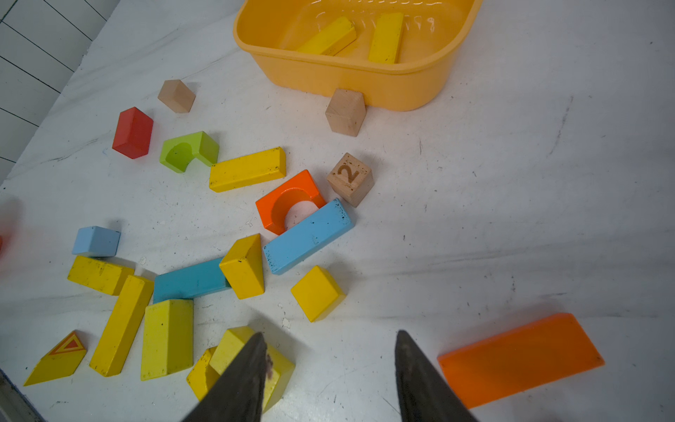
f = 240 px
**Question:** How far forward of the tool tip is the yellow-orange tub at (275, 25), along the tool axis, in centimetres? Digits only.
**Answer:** 31.5

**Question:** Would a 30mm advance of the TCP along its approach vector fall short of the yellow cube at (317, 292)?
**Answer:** yes

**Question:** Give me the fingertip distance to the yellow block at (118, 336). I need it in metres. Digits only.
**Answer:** 0.276

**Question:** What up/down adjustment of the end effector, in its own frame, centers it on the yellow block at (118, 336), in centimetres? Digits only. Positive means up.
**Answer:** -13.2

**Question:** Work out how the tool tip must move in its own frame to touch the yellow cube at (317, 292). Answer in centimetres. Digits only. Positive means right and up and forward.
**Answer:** [-0.9, -5.1, 7.8]

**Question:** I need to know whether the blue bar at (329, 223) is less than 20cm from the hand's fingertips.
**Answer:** yes

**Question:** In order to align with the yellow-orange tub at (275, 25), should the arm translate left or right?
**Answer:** left

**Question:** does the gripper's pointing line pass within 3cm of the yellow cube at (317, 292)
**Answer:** no

